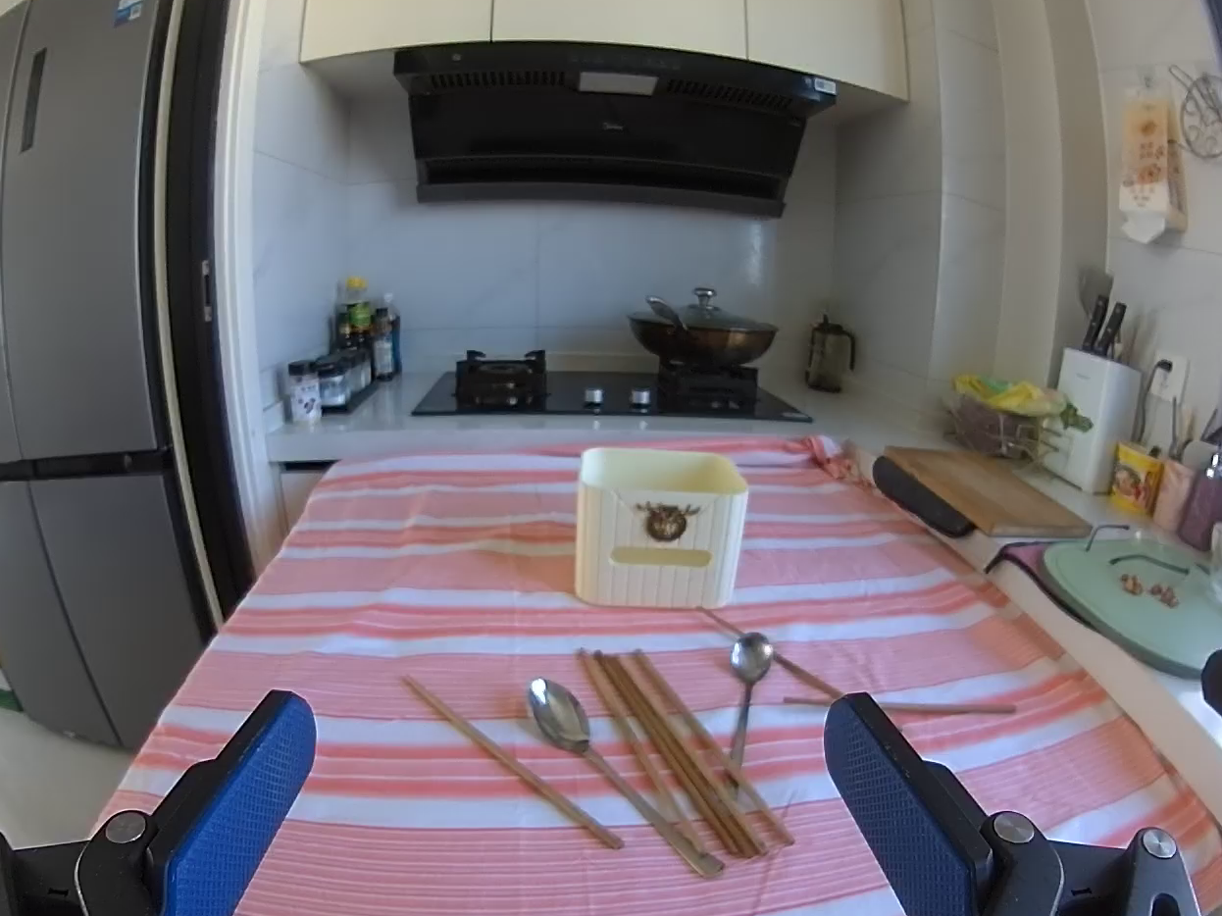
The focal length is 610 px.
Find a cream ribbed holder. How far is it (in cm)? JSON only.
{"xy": [662, 519], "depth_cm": 54.6}
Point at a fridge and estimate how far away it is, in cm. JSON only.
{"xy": [74, 369], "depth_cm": 80.1}
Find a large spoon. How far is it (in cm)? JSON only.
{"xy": [559, 714], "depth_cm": 42.1}
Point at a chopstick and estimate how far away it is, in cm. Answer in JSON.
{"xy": [597, 829], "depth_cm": 34.1}
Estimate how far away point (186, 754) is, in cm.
36.7
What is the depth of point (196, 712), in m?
0.413
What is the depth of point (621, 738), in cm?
41.9
